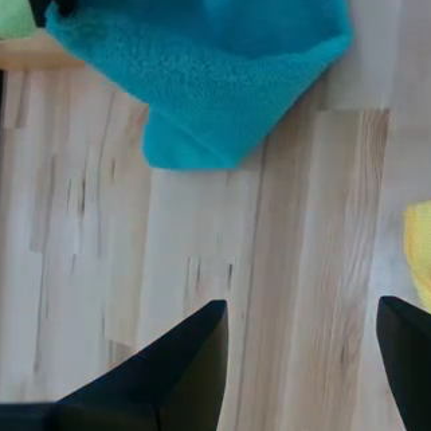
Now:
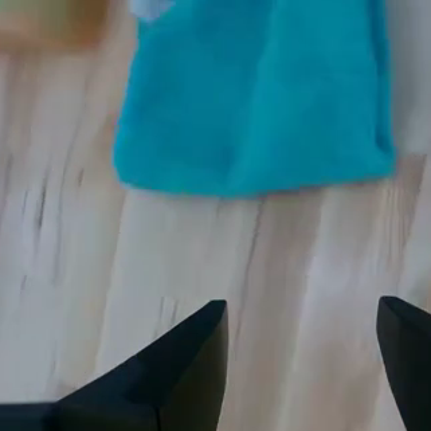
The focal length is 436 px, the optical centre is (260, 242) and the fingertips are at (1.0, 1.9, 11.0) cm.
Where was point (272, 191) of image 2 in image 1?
[269, 153]
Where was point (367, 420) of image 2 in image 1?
[356, 357]
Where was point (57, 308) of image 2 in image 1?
[102, 279]
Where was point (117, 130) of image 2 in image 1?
[144, 124]
